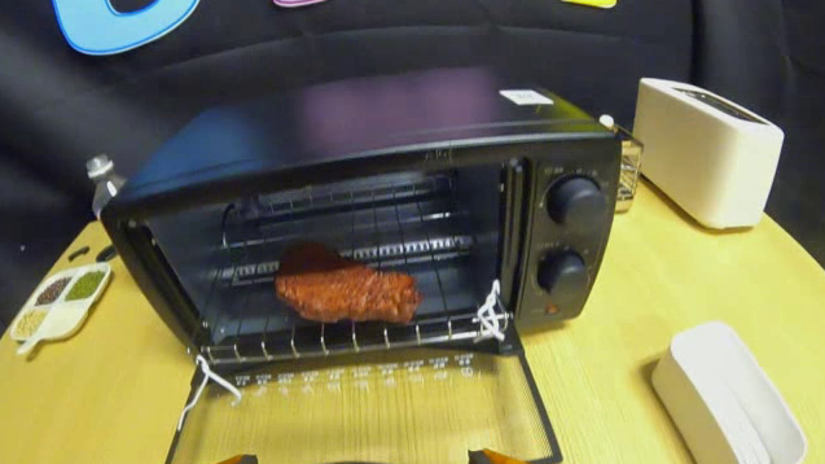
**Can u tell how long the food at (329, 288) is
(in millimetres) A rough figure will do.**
I'd say 99 mm.

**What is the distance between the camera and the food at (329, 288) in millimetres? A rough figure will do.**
Approximately 281 mm.

